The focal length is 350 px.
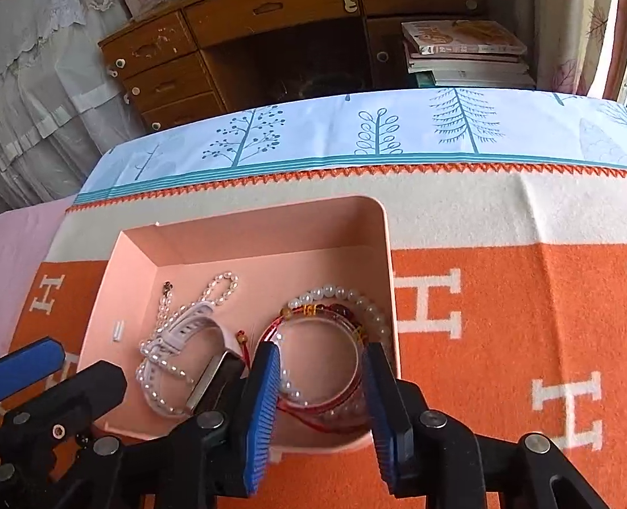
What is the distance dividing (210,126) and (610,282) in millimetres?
402

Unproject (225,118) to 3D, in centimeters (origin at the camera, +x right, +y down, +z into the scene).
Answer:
(-10.1, -15.6, 36.9)

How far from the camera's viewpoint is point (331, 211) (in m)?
0.197

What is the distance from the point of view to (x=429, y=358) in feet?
0.565

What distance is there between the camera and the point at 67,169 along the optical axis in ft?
3.964

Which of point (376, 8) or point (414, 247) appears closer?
point (414, 247)

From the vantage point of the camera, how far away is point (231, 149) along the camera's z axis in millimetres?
325

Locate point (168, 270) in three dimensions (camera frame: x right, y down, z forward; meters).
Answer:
(-0.110, 0.012, 0.249)

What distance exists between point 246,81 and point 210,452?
4.249 feet

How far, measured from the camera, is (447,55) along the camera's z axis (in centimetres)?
58.7

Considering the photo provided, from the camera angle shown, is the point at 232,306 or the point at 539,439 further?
the point at 232,306

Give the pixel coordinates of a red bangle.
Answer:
(321, 362)

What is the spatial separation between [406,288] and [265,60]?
4.149 ft

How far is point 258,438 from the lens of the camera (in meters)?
0.073

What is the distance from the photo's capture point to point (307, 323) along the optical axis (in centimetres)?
19.8

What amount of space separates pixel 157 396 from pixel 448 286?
0.612 ft

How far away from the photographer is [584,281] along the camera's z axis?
168 millimetres

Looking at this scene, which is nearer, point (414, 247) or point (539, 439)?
point (539, 439)
